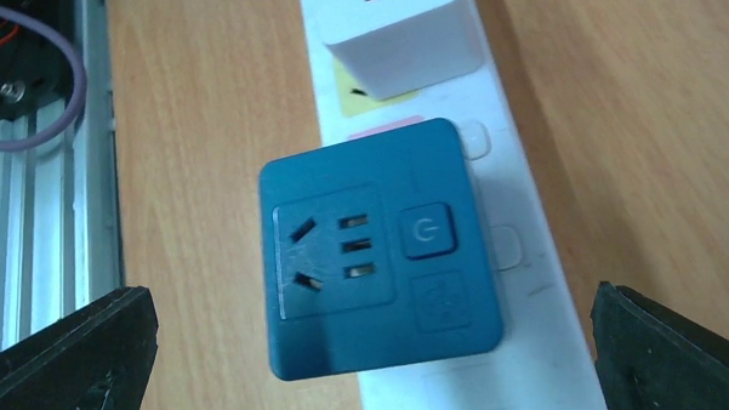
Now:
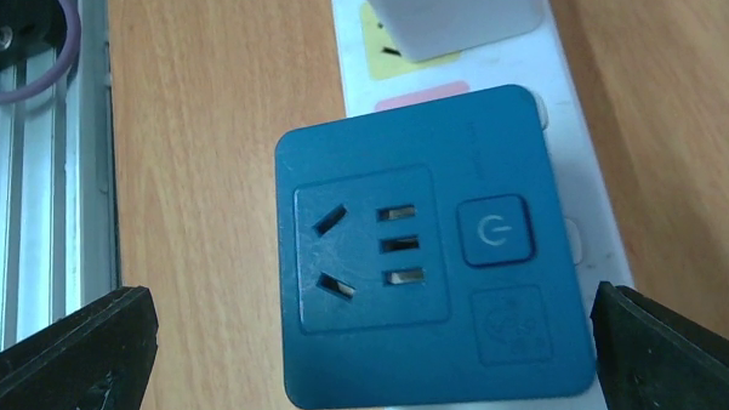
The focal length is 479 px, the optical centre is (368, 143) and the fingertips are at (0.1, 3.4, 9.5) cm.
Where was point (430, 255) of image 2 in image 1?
[379, 252]
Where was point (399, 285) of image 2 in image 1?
[357, 277]
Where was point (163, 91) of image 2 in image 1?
[162, 133]
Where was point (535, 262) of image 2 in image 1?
[457, 253]
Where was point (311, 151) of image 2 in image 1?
[286, 176]
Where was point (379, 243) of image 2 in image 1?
[340, 245]
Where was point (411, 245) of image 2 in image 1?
[365, 246]
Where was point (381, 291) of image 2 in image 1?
[343, 283]
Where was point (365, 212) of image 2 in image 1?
[330, 222]
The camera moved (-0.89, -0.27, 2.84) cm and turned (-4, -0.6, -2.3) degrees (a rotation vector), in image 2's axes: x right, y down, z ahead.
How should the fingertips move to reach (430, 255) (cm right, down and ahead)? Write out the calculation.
Same point in image 1: (379, 252)
Lens distortion: small
With the camera's turn undone = (379, 252) rotated by (4, 0.6, 2.3) degrees = (380, 218)
Disparity in x = 380 − 430 = -50 px
Pixels from centre = 380 − 368 = 12 px
Depth = (focal length × move right − pixels from centre × move ahead) ÷ disparity = (479 × (-0.89) − 12 × 2.84) ÷ (-50) = (-426.31 − 34.08) ÷ (-50) = -460.39 ÷ (-50) = 9.2 cm
Right of the camera = (x − centre x) × depth ÷ focal length = (430 − 368) × 9.2 ÷ 479 = 1.2 cm
Down from the camera = (y − centre y) × depth ÷ focal length = (255 − 143) × 9.2 ÷ 479 = 2.2 cm
Offset = (right, down, depth) − fingertips = (1.2, 2.2, 9.2) − (0.1, 3.4, 9.5) = (1.1, -1.2, -0.3) cm
Between the fingers? maybe
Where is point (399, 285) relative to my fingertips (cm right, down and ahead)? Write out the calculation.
Same point in image 1: (357, 277)
Lens distortion: small
With the camera's turn undone = (357, 277) rotated by (4, 0.6, 2.3) degrees = (358, 241)
Disparity in y = 241 − 285 = -44 px
Pixels from centre = 241 − 143 = 98 px
Depth = (focal length × move down − pixels from centre × move ahead) ÷ disparity = (479 × (-0.27) − 98 × 2.84) ÷ (-44) = (-129.33 − 278.32) ÷ (-44) = -407.65 ÷ (-44) = 9.3 cm
Right of the camera = (x − centre x) × depth ÷ focal length = (399 − 368) × 9.3 ÷ 479 = 0.6 cm
Down from the camera = (y − centre y) × depth ÷ focal length = (285 − 143) × 9.3 ÷ 479 = 2.8 cm
Offset = (right, down, depth) − fingertips = (0.6, 2.8, 9.3) − (0.1, 3.4, 9.5) = (0.5, -0.6, -0.2) cm
Between the fingers? yes
